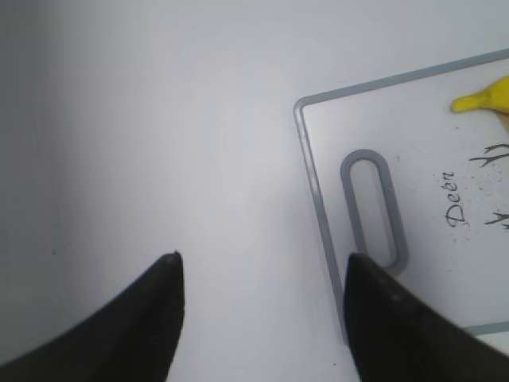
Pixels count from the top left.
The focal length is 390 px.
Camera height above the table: 34.7 cm
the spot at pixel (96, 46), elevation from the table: 0.0 cm
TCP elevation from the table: 22.8 cm
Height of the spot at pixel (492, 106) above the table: 1.7 cm
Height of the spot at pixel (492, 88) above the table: 1.7 cm
